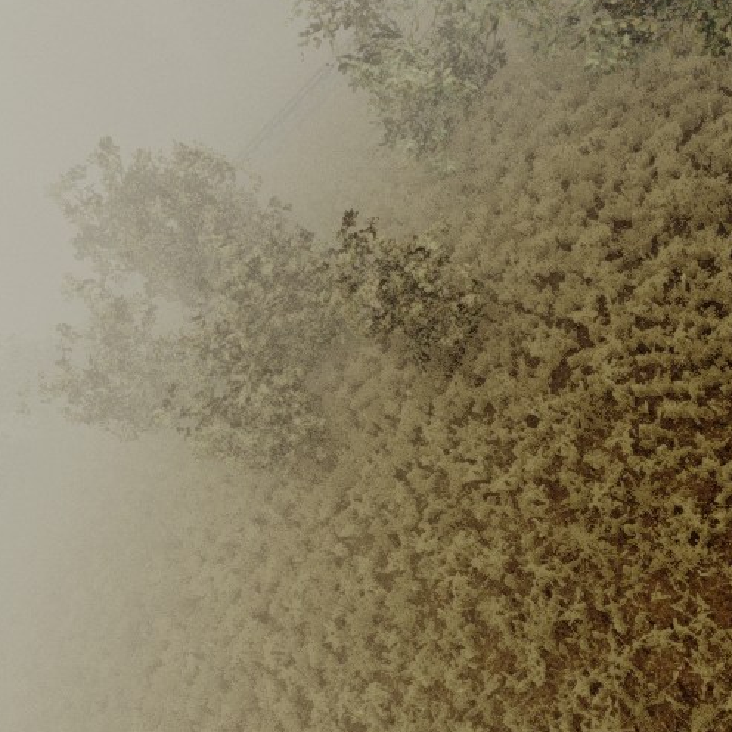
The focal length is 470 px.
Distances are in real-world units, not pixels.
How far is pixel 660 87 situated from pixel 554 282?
5135mm

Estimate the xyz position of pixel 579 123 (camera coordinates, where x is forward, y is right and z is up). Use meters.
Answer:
(12.07, 5.36, 6.08)

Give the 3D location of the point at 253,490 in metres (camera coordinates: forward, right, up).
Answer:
(13.95, -3.35, -3.73)

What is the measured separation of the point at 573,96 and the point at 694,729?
1387cm

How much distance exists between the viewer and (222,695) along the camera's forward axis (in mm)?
10317

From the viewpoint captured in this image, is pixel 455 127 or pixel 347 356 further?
pixel 455 127

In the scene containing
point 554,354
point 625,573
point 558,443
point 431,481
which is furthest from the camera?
point 431,481

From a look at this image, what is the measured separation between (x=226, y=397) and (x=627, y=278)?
899 cm

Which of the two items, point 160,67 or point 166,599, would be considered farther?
point 160,67

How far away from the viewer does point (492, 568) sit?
26.4 ft

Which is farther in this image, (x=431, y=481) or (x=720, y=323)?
(x=431, y=481)

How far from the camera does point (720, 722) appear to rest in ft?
18.4

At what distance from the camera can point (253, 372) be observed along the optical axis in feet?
34.0

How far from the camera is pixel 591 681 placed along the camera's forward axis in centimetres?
646

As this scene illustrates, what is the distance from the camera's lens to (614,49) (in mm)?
9707

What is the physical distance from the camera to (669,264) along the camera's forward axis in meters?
8.83

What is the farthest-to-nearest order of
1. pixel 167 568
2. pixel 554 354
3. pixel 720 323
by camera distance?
1. pixel 167 568
2. pixel 554 354
3. pixel 720 323

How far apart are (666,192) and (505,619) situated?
849cm

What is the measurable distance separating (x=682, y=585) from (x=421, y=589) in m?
4.31

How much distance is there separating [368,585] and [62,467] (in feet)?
76.6

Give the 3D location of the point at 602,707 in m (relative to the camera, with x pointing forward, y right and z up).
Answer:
(5.88, 3.03, -4.38)

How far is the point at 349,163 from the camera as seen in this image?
2105cm
